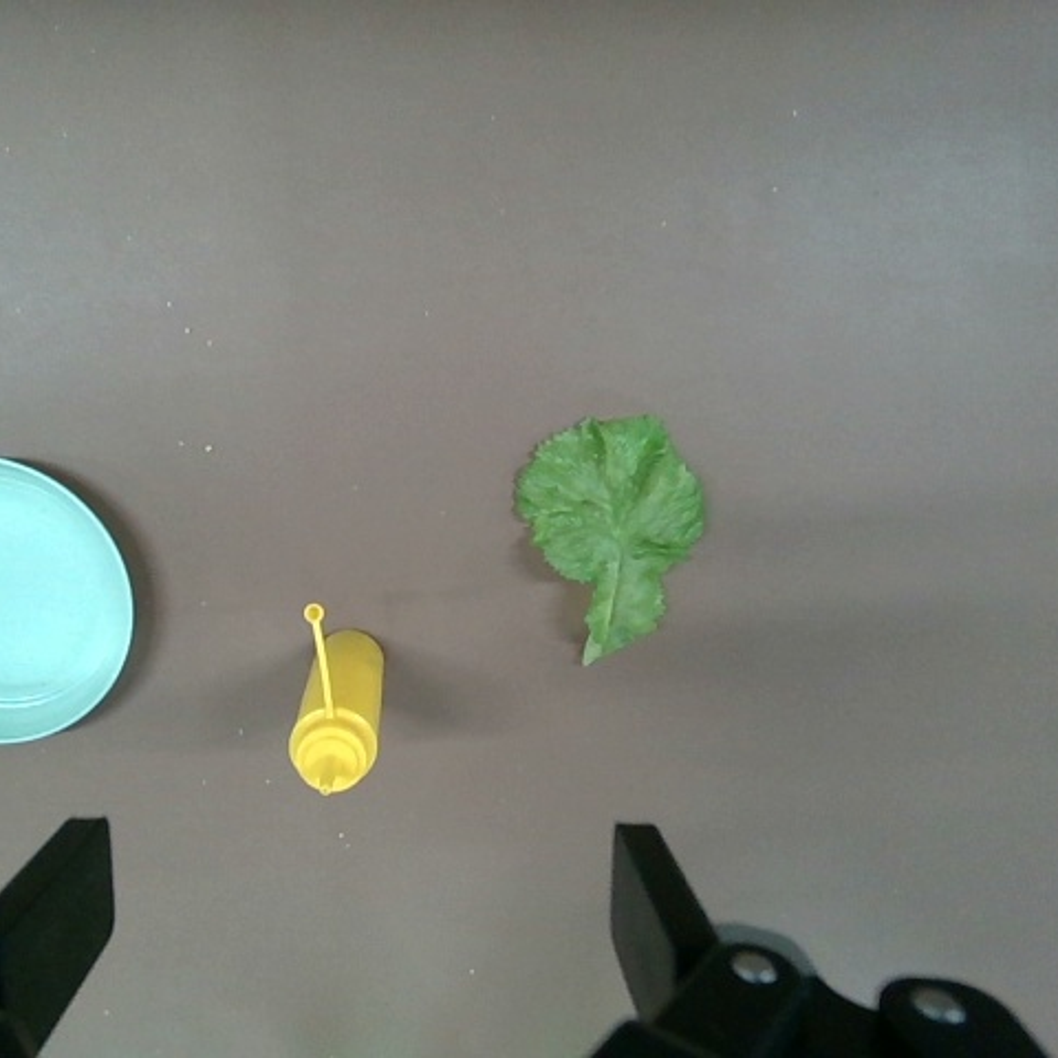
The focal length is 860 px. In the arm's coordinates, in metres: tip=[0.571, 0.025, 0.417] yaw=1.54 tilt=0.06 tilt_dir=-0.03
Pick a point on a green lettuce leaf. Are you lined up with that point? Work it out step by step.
Green lettuce leaf: pixel (609, 501)
Going straight down, the gripper lands at: (404, 513)
Error right in the image ≈ 0.136 m
Error up in the image ≈ 0.008 m
Image right, in the arm's axes = (cos(yaw), sin(yaw)) = (cos(1.54), sin(1.54)) = (0.031, 1.000)
Image up, in the arm's axes = (-sin(yaw), cos(yaw)) = (-1.000, 0.031)
Move = error right · image right + error up · image up = 0.136 · (0.031, 1.000) + 0.008 · (-1.000, 0.031) = (-0.004, 0.136) m
Goal = tip + move = (0.571, 0.025) + (-0.004, 0.136) = (0.567, 0.161) m
Distance to move = √((-0.004)² + 0.136²) = 0.136 m
Lined up (within 0.02 m)? 0.136 ≥ 0.02, so no
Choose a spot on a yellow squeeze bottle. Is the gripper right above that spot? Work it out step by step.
Yellow squeeze bottle: pixel (340, 710)
Going straight down, the gripper lands at: (404, 513)
Error right in the image ≈ -0.034 m
Error up in the image ≈ -0.087 m
Image right, in the arm's axes = (cos(yaw), sin(yaw)) = (cos(1.54), sin(1.54)) = (0.031, 1.000)
Image up, in the arm's axes = (-sin(yaw), cos(yaw)) = (-1.000, 0.031)
Move = error right · image right + error up · image up = -0.034 · (0.031, 1.000) + (-0.087) · (-1.000, 0.031) = (0.086, -0.037) m
Goal = tip + move = (0.571, 0.025) + (0.086, -0.037) = (0.657, -0.012) m
Distance to move = √(0.086² + (-0.037)²) = 0.094 m
Lined up (within 0.02 m)? 0.094 ≥ 0.02, so no
